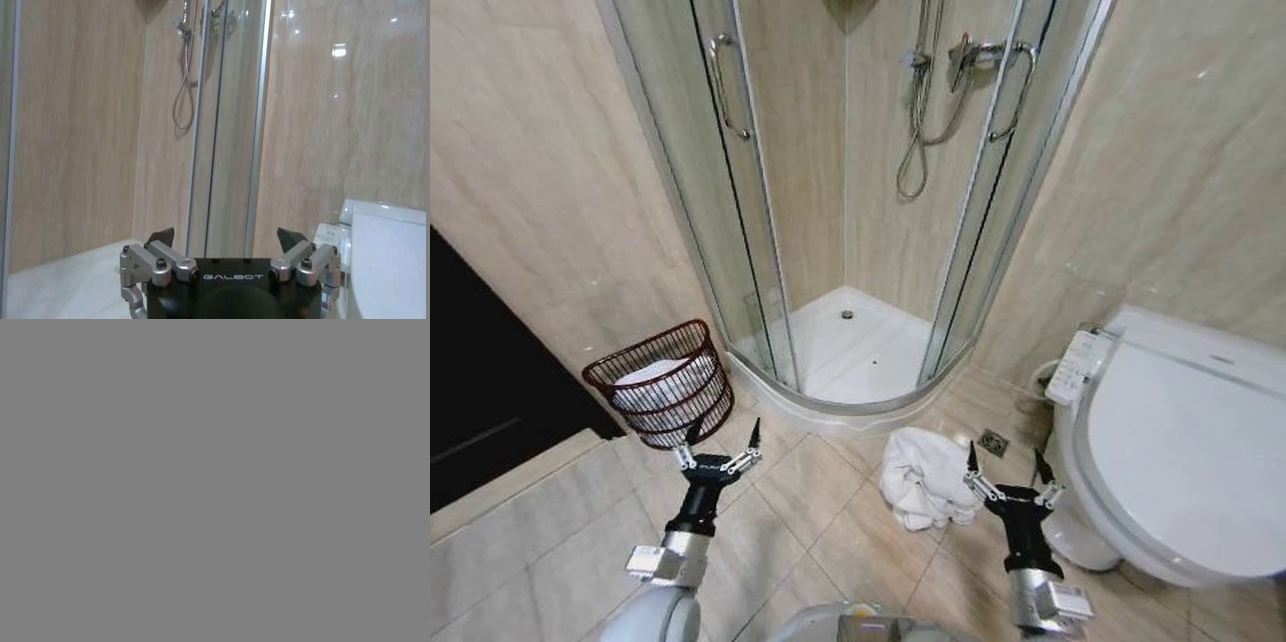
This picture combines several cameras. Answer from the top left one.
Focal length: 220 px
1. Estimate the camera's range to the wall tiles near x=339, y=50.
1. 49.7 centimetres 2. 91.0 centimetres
2.
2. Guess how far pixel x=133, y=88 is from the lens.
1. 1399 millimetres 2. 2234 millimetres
1.
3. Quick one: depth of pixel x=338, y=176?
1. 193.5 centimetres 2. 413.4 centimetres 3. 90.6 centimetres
3.
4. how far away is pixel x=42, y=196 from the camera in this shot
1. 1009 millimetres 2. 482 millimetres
1.
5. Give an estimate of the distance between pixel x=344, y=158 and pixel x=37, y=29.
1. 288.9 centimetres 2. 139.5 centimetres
2.
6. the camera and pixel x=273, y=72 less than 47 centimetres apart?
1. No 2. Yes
1.
